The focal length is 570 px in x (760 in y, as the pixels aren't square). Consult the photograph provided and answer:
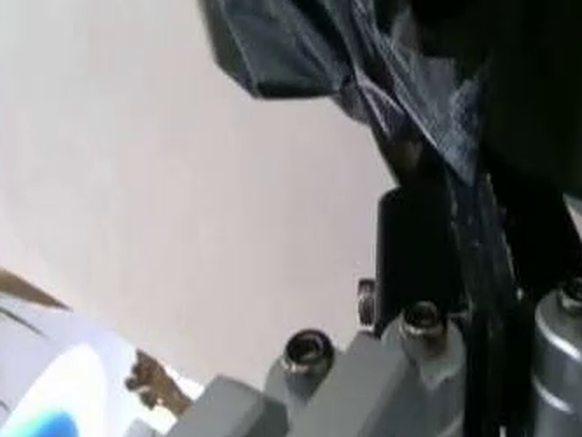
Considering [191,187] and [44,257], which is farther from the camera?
[44,257]

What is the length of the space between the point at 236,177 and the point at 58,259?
30.6cm

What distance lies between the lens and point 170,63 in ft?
1.239

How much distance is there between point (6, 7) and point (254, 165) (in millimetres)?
198

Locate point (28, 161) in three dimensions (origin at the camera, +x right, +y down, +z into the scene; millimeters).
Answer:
(-227, -39, 544)

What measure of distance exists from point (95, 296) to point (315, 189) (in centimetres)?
35.4

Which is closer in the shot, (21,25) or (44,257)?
(21,25)

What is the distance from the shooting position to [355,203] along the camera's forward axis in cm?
36.6

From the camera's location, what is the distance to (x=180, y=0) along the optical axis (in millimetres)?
342

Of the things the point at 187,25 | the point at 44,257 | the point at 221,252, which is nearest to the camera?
the point at 187,25

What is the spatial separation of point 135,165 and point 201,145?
7.9 cm

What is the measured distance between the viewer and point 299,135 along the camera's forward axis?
0.357m

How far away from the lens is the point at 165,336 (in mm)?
623

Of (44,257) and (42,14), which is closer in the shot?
(42,14)

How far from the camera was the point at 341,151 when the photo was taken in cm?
34.7

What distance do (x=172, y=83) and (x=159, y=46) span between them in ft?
0.071

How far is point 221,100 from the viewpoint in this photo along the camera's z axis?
0.374m

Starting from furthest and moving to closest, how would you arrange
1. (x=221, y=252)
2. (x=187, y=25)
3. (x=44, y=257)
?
(x=44, y=257)
(x=221, y=252)
(x=187, y=25)

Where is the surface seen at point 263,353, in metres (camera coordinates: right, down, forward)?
(-0.023, 0.092, 0.542)

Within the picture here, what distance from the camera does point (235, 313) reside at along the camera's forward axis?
524 mm

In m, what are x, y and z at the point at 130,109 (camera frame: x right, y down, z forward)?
(-0.112, -0.059, 0.427)

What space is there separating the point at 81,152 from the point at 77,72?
7.3 cm

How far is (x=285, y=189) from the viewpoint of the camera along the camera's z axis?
393mm
